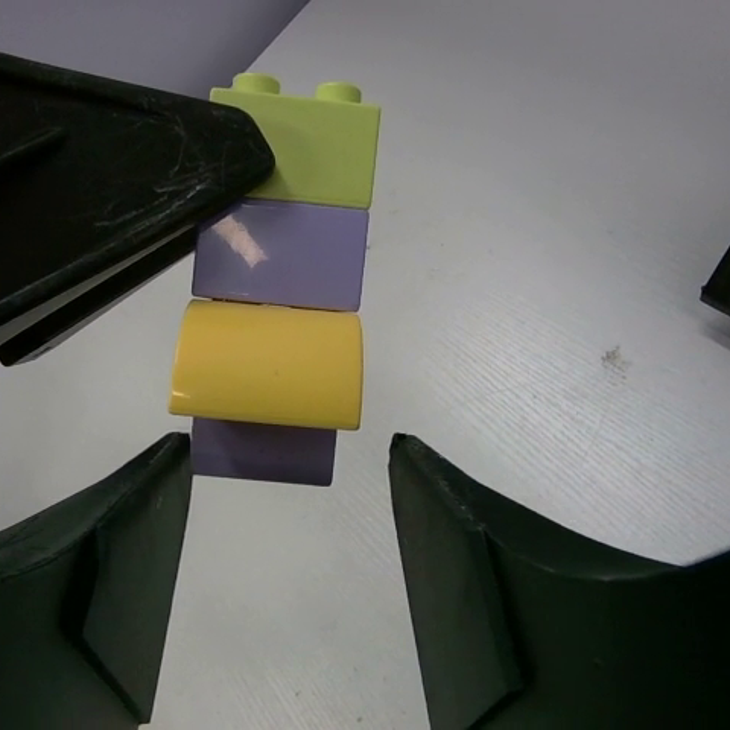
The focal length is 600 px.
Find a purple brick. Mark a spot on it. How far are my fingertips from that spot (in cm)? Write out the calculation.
Where the fingertips would meet: pixel (288, 446), depth: about 14.9 cm
Purple brick: pixel (291, 254), depth: about 11.2 cm
Forward = object depth - fingertip depth = 11.2 - 14.9 = -3.7 cm
Right of the fingertips: about 0.0 cm
Down from the fingertips: about -4.1 cm
Straight-line distance = sqrt(forward^2 + right^2 + down^2) = sqrt((-3.7)^2 + 0.0^2 + (-4.1)^2) = 5.5 cm
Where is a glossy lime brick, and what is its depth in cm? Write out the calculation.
Position in the image: (321, 137)
Opposite edges: (285, 199), (296, 98)
Size in pixels = sqrt((296 - 285)^2 + (199 - 98)^2) = 102 px
True size: about 1.9 cm
Depth = focal length * true size / size in pixels = 600 * 1.9 / 102 = 11.2 cm
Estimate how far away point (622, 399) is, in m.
0.330
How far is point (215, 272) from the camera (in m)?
0.112
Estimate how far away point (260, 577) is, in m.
0.386
